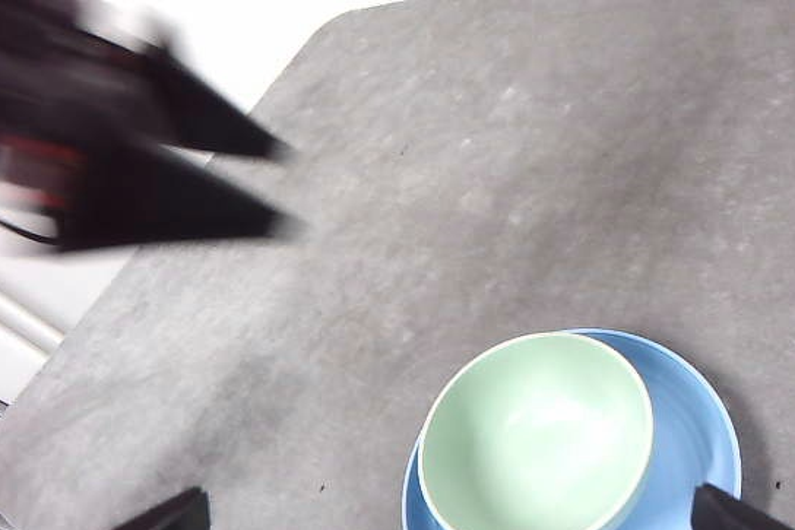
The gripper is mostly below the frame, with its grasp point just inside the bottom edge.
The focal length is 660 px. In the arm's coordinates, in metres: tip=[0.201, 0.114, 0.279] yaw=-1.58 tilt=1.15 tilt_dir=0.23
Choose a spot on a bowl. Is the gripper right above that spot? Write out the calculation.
Bowl: at (534, 446)
Where the gripper would land: below the picture
Error right in the picture: about -0.067 m
Error up in the picture: about 0.170 m
Picture right, in the arm's axes = (cos(yaw), sin(yaw)) = (cos(-1.58), sin(-1.58)) = (-0.009, -1.000)
Picture up, in the arm's axes = (-sin(yaw), cos(yaw)) = (1.000, -0.009)
Move = error right * picture right + error up * picture up = -0.067 * (-0.009, -1.000) + 0.170 * (1.000, -0.009) = (0.171, 0.065) m
Goal = tip + move = (0.201, 0.114) + (0.171, 0.065) = (0.372, 0.179) m
Distance to move = sqrt(0.171^2 + 0.065^2) = 0.183 m
Lined up (within 0.02 m)? 0.183 >= 0.02, so no
